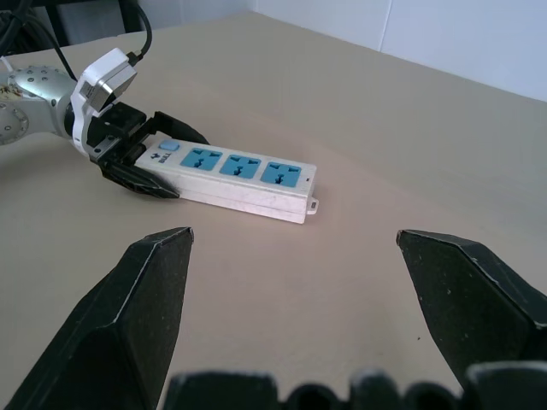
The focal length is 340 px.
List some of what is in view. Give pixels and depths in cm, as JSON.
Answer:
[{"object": "strip", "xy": [235, 175], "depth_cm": 31.8}]

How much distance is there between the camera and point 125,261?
70 mm

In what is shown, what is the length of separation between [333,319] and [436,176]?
0.23 m

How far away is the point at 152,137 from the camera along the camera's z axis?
36.9cm

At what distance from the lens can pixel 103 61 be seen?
0.953 ft

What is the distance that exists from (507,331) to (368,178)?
1.080 feet

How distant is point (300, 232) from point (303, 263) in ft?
0.12

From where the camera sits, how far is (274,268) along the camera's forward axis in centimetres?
28.6

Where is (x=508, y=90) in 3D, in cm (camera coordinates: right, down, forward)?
(39.9, -18.9, 55.4)

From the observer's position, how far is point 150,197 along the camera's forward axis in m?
0.35

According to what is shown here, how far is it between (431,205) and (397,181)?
4.7 cm

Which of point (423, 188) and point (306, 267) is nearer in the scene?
point (306, 267)

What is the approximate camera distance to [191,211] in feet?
1.10

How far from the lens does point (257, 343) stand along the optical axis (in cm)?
23.6

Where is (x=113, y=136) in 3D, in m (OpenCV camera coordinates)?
(-0.149, -0.066, 0.322)

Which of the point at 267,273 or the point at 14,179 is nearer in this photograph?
the point at 267,273

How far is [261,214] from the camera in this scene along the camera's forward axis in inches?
12.82
